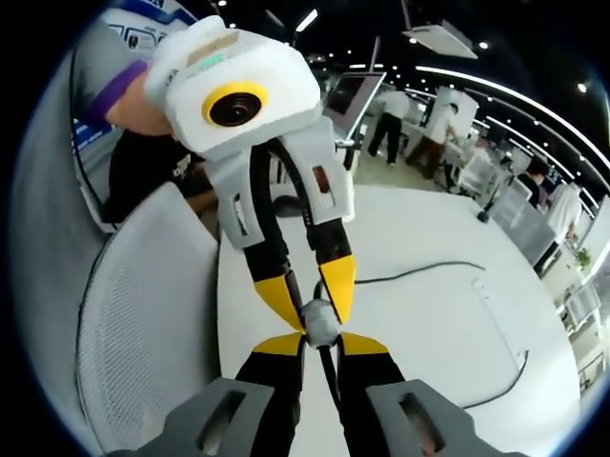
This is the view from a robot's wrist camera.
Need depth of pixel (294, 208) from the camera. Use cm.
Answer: 47.0 cm
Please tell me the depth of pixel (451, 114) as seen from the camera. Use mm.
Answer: 2471 mm
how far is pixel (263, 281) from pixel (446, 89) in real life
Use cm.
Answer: 554.5 cm
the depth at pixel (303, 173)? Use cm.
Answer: 11.5 cm
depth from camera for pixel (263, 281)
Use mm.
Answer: 120 mm
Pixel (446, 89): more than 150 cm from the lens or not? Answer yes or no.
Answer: Yes
